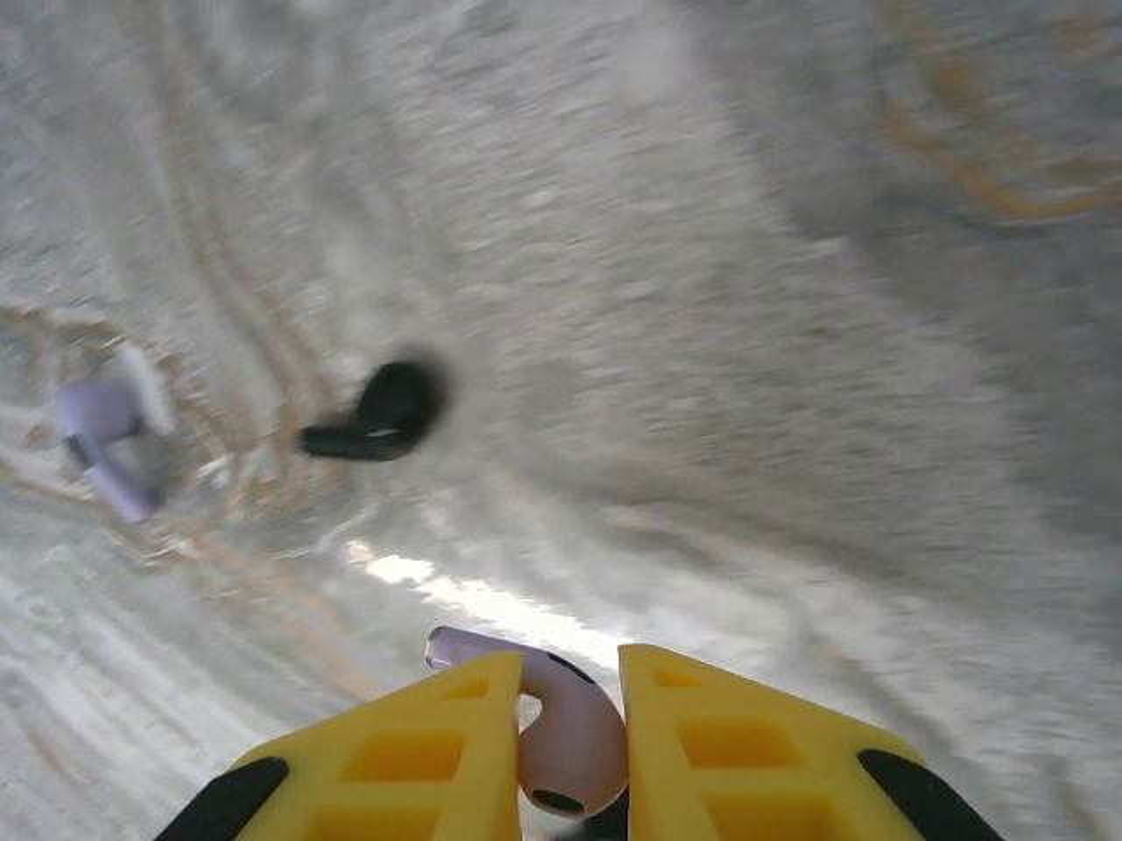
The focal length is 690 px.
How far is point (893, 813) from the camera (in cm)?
5.4
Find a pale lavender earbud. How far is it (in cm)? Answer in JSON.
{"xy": [99, 416], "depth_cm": 14.5}
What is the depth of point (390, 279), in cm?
12.7
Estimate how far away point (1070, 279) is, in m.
0.095
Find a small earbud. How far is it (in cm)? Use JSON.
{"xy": [398, 407], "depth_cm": 12.3}
